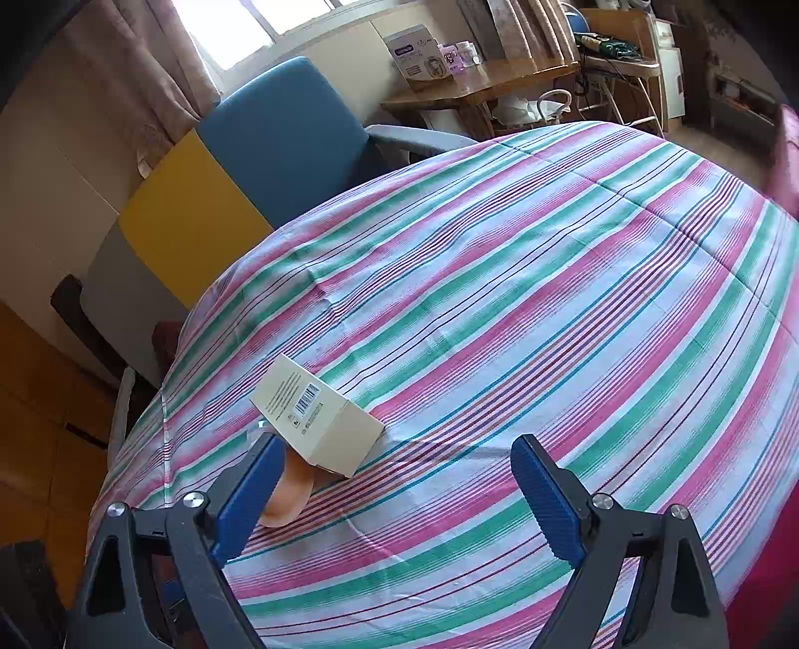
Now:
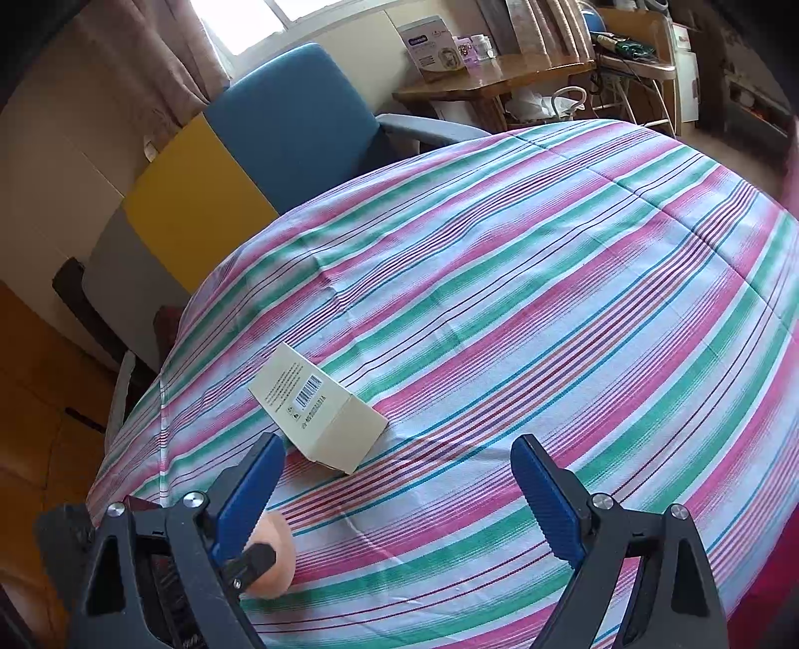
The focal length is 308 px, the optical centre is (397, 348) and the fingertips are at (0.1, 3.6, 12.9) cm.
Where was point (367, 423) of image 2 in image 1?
[364, 428]
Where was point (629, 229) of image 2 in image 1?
[613, 229]
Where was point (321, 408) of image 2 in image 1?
[320, 414]
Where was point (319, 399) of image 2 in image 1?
[317, 406]
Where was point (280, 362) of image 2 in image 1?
[279, 373]
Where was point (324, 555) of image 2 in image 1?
[326, 557]
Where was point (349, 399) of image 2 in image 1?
[346, 405]
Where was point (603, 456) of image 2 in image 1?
[592, 450]
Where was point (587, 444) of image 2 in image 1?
[575, 440]
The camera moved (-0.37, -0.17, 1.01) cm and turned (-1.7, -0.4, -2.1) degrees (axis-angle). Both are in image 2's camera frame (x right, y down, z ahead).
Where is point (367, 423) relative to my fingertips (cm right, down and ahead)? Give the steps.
In image 1: (364, 428)
Lens distortion: small
With the camera's turn undone = (364, 428) rotated by (1.7, 0.4, 2.1) degrees = (364, 417)
Disparity in y = 417 - 423 = -6 px, too small to triangulate
Depth by eye ≈ 20.0 cm
Right of the camera = (x - centre x) · depth / focal length = (367 - 397) · 20.0 / 308 = -1.9 cm
Down from the camera = (y - centre y) · depth / focal length = (423 - 348) · 20.0 / 308 = 4.9 cm
From the fingertips = (right, down, depth) - fingertips = (-1.9, 4.9, 20.0) - (0.1, 3.6, 12.9) = (-2.0, 1.3, 7.1) cm
Would closing now pinch that exact spot? no
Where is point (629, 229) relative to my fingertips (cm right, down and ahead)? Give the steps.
In image 1: (613, 229)
Lens distortion: too large to triangulate
Depth by eye ≈ 20.2 cm
Right of the camera ≈ 21.0 cm
Down from the camera ≈ -10.8 cm
From the fingertips = (right, down, depth) - fingertips = (21.0, -10.8, 20.2) - (0.1, 3.6, 12.9) = (20.9, -14.4, 7.3) cm
Would closing now pinch that exact spot? no
